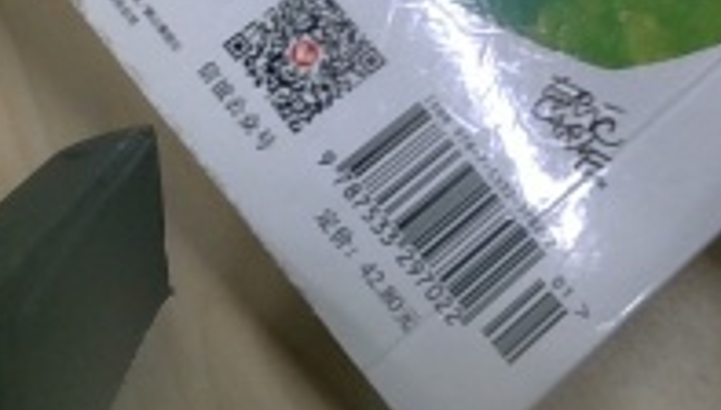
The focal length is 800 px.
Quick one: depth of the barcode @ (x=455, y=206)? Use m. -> 0.095m or so.
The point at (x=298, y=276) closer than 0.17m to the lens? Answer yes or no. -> yes
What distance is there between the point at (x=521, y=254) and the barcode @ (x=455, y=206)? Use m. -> The distance is about 0.010m.
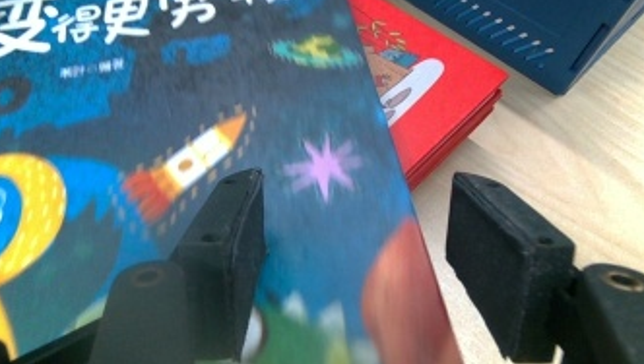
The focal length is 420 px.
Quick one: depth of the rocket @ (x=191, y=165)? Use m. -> 0.108m or so.
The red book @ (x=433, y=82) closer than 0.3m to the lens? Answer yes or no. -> yes
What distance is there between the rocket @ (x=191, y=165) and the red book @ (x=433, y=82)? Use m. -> The distance is about 0.087m.
